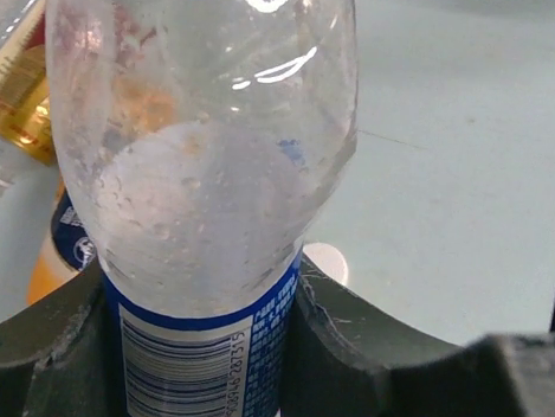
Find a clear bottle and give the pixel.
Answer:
(206, 123)

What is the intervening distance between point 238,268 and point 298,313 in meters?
0.020

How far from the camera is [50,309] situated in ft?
0.281

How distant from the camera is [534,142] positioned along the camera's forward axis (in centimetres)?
36.6

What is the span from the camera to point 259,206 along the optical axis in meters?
0.075

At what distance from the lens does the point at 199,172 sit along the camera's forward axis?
70 mm

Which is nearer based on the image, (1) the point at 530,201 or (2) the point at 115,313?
(2) the point at 115,313

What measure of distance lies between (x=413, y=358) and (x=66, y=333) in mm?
50

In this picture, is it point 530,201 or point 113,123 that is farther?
point 530,201

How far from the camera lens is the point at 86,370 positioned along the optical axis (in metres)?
0.077

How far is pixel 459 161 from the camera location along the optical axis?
0.369m

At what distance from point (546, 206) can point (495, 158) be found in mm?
44

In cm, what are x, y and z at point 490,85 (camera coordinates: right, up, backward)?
(15.2, 8.9, -38.2)

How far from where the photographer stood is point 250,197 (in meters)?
0.073

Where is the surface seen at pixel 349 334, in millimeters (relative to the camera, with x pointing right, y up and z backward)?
(10, -19, -79)

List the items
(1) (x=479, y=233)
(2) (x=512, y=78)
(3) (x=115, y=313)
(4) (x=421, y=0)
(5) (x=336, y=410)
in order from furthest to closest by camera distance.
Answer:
(4) (x=421, y=0)
(2) (x=512, y=78)
(1) (x=479, y=233)
(3) (x=115, y=313)
(5) (x=336, y=410)

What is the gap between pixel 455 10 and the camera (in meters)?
0.402
